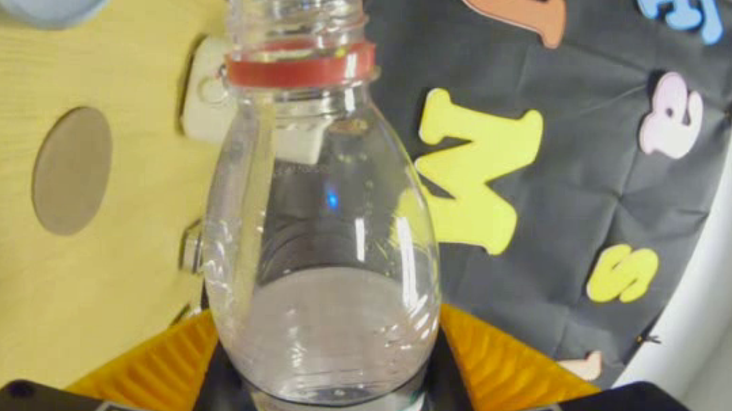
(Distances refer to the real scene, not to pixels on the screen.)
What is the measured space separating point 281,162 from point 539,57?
932mm

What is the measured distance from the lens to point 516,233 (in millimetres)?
978

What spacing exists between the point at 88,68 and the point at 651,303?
1534 mm

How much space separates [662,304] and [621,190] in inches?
22.62

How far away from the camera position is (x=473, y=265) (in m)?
0.979

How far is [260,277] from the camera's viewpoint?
0.096 metres

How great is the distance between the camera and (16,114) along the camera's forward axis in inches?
9.32

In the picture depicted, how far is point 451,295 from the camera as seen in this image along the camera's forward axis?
3.255 ft

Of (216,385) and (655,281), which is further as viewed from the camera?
(655,281)

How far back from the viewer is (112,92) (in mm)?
352

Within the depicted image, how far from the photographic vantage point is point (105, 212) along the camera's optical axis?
1.290ft

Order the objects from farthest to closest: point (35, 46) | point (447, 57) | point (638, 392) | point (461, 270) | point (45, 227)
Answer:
1. point (461, 270)
2. point (447, 57)
3. point (45, 227)
4. point (35, 46)
5. point (638, 392)

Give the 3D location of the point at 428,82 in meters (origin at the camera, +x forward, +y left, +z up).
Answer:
(0.829, -0.125, 0.272)

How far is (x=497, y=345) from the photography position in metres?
0.117

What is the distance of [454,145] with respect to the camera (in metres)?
0.878

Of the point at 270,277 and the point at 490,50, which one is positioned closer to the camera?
the point at 270,277

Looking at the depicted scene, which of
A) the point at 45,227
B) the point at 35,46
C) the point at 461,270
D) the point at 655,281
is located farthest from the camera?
the point at 655,281

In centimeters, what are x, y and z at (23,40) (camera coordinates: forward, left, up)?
(21.8, 23.6, 12.0)

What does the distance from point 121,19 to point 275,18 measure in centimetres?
35.1

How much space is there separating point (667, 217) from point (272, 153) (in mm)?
1343

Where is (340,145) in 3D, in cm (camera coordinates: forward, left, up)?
(9.3, 0.5, 1.4)

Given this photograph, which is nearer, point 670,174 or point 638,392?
point 638,392

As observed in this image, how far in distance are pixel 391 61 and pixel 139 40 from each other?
0.530 meters
